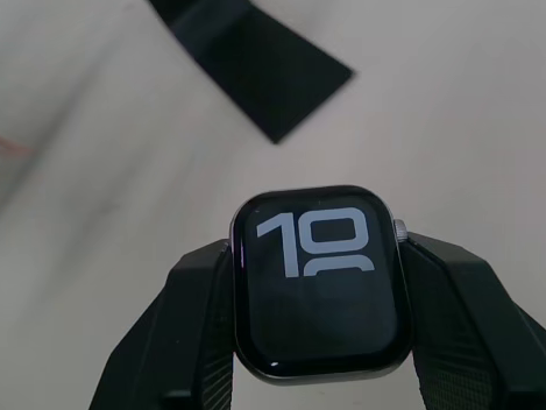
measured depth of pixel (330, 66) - 23.6 centimeters.
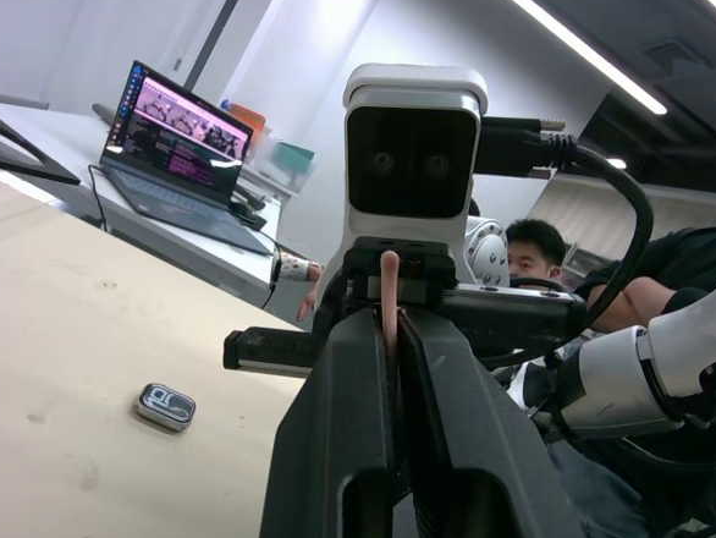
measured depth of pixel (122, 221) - 85.4 centimeters.
